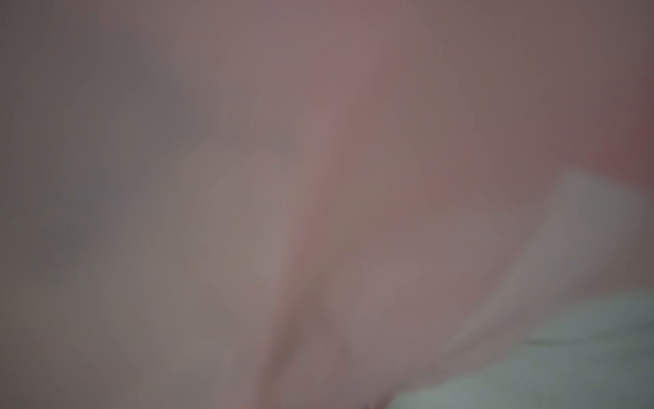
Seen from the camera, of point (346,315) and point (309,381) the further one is point (346,315).
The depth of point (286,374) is 0.081 m.
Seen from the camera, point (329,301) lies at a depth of 0.093 m.
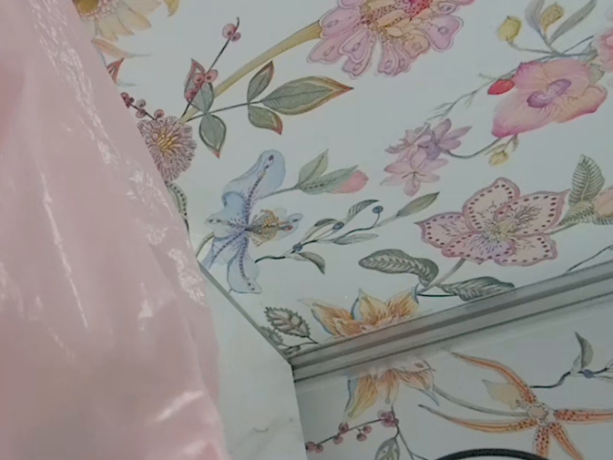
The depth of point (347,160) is 0.740 m.
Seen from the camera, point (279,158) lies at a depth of 0.715 m.
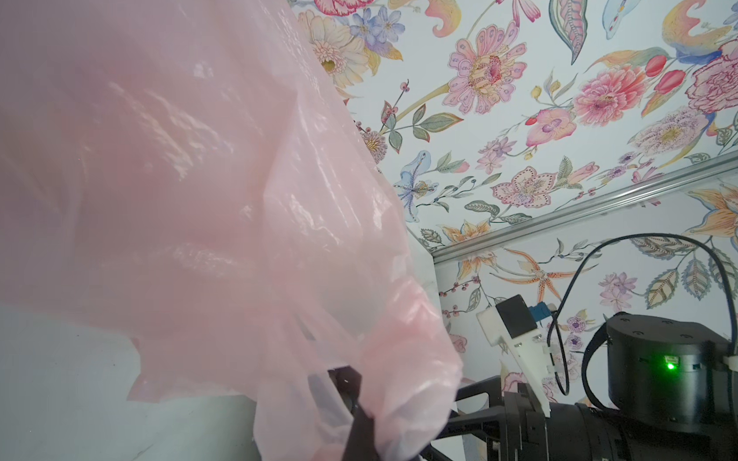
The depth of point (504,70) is 0.507 m.
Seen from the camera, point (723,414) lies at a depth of 0.189 m.
